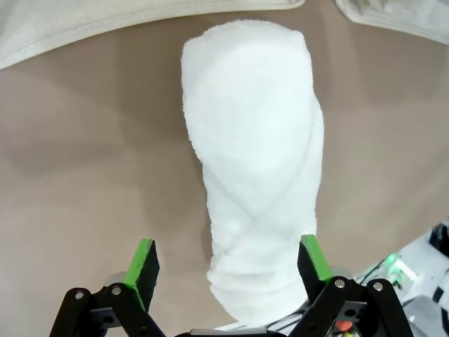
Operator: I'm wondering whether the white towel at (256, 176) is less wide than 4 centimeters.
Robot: no
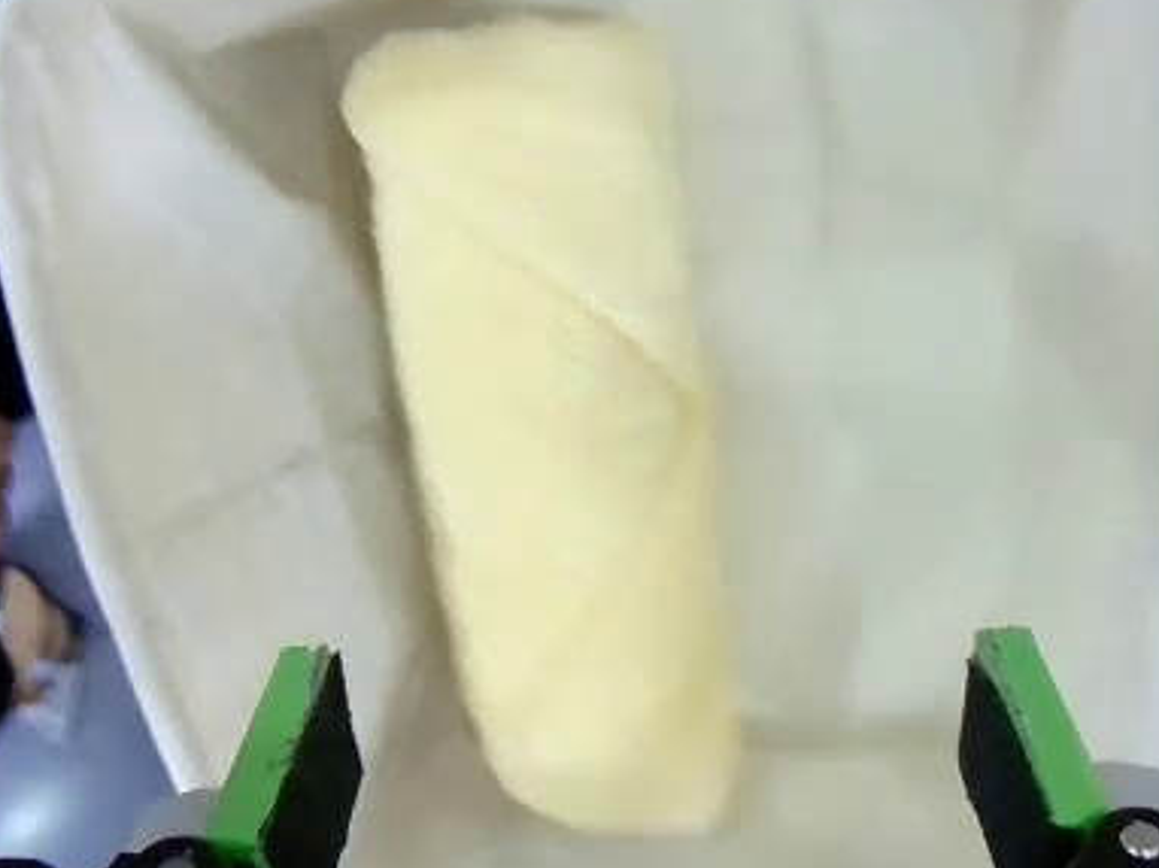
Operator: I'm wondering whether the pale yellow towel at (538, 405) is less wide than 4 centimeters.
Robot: no
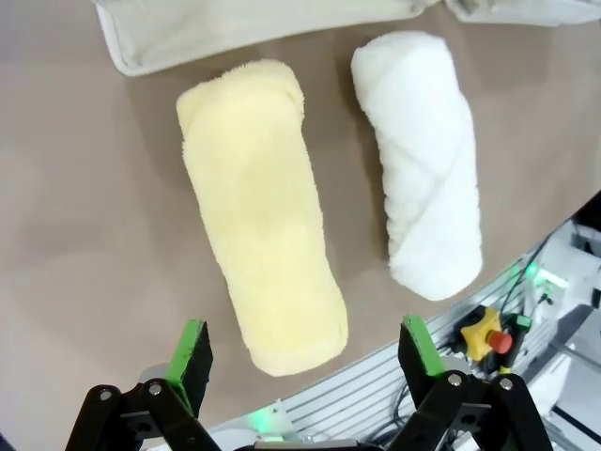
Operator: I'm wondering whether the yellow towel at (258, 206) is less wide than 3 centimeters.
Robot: no
